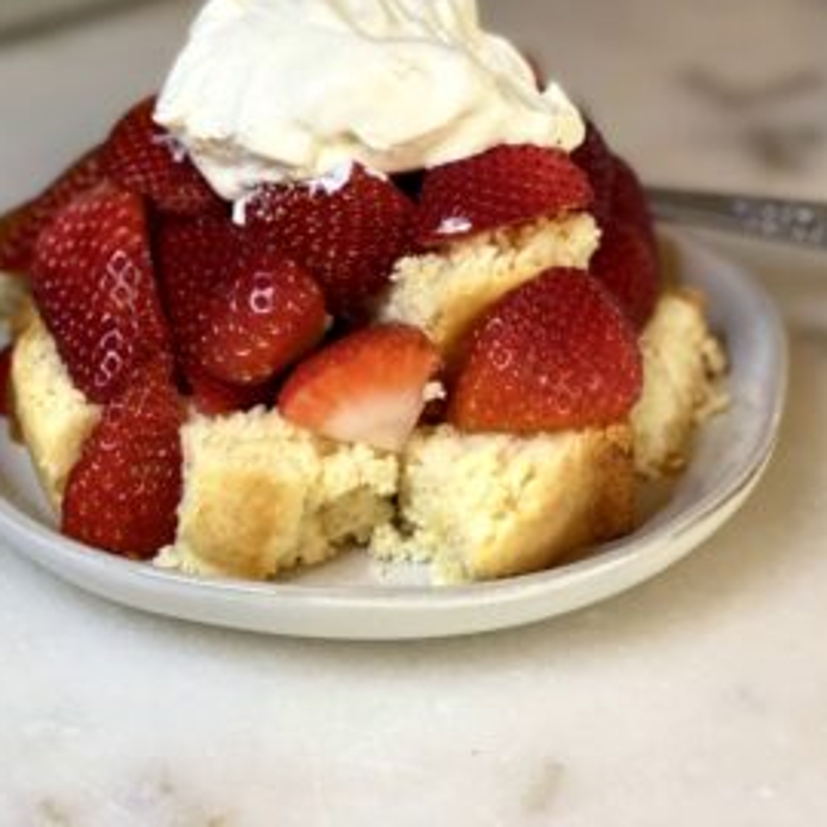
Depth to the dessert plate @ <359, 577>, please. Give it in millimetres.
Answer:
586 mm
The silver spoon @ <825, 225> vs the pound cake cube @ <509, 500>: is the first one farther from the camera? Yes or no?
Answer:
Yes
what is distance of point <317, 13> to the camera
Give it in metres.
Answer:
0.59 m
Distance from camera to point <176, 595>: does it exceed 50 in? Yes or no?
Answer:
No
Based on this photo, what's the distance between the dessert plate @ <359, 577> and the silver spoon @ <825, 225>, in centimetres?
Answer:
15 cm
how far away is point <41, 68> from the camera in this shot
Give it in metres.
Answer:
0.83 m
